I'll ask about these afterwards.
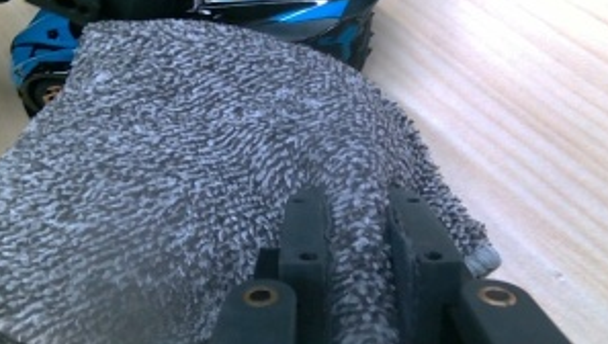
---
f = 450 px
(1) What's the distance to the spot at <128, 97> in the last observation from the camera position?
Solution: About 10.2 cm
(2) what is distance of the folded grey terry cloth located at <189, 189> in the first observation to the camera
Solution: About 9.0 cm
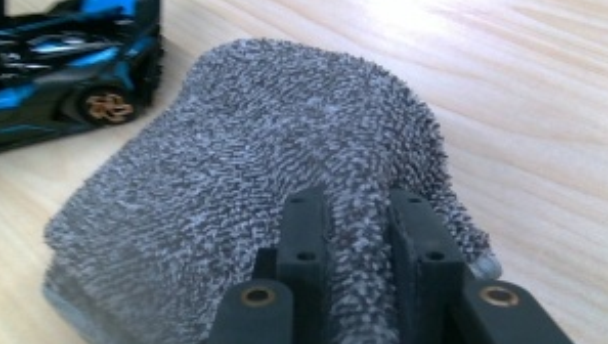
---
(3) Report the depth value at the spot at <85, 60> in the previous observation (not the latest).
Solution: About 10.9 cm
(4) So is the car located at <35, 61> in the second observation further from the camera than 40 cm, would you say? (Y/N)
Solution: N
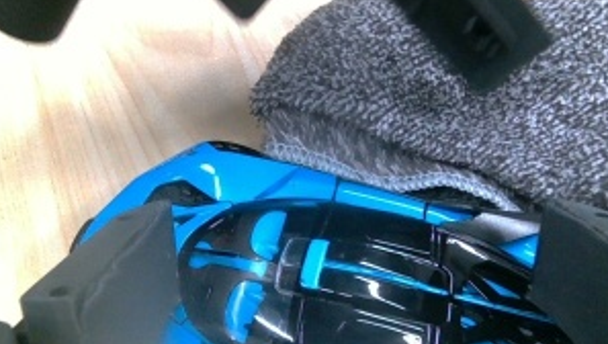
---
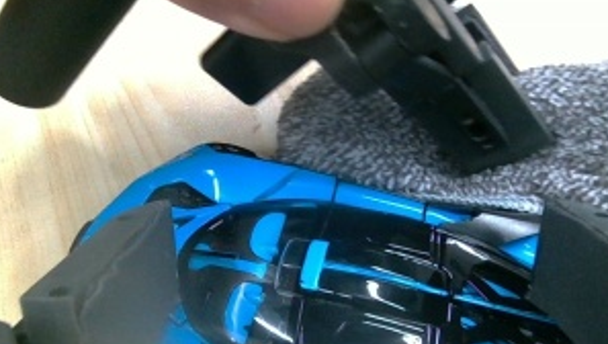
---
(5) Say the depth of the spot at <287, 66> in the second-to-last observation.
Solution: About 14.8 cm
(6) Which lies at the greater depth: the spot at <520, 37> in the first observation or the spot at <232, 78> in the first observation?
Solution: The spot at <520, 37> in the first observation
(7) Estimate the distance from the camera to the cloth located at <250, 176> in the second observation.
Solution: About 11.1 cm
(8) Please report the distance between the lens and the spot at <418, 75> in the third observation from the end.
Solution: About 19.1 cm
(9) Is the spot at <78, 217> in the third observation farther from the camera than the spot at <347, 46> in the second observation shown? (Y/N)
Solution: N
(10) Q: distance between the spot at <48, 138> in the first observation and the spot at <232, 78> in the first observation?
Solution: About 4.2 cm
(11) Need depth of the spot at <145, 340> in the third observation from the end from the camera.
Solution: About 9.1 cm
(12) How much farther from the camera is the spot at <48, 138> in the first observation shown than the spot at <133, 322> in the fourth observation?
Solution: 2.8 cm
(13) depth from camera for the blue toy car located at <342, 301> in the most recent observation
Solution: About 8.9 cm
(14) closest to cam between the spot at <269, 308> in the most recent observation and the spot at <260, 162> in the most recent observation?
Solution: The spot at <269, 308> in the most recent observation
